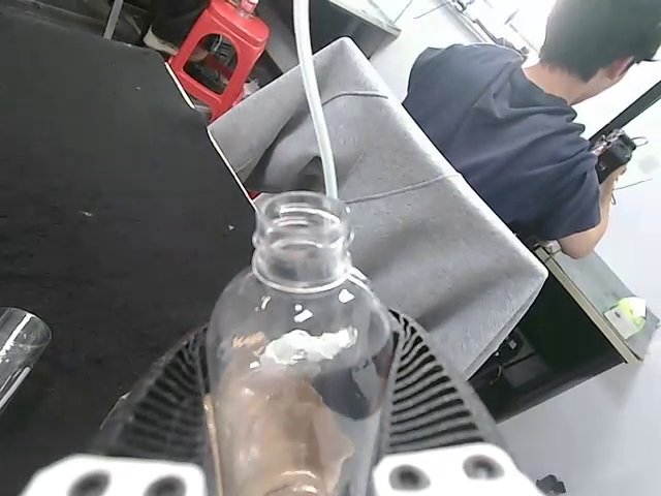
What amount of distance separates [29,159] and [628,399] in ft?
6.120

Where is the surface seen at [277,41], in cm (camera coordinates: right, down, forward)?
(-24.5, -103.8, 241.4)

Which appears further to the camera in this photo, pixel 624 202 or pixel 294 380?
pixel 624 202

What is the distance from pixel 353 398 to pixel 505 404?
1.914 metres

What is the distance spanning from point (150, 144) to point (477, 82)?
73.0 centimetres

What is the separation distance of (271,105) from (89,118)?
0.314 meters

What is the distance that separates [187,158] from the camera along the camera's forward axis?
60.2 cm

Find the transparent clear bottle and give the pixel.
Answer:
(301,342)

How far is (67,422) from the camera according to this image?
1.092 feet

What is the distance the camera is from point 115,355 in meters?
0.384

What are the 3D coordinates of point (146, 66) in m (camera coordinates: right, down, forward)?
(-0.256, -0.253, 0.673)

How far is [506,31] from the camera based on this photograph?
92.07 inches

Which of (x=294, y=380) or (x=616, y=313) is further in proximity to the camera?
(x=616, y=313)

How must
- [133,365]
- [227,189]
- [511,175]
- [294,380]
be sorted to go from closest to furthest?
[294,380], [133,365], [227,189], [511,175]

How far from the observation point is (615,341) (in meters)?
1.469

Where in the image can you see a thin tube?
[315, 103]

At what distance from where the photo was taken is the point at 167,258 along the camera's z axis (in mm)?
481

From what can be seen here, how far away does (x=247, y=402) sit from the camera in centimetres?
10.7

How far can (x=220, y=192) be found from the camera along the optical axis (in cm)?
59.8
